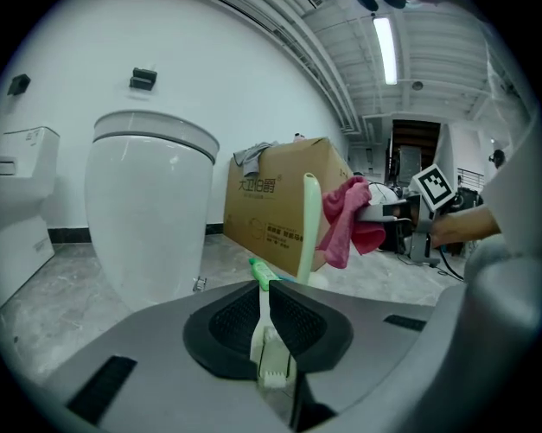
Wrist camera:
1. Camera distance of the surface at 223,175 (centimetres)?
about 99.3 cm
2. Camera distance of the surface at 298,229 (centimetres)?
about 58.4 cm
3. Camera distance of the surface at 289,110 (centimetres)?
about 136.2 cm
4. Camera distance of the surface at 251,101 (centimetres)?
about 99.3 cm
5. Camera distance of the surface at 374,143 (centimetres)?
about 330.7 cm
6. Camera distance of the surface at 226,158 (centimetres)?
about 97.8 cm
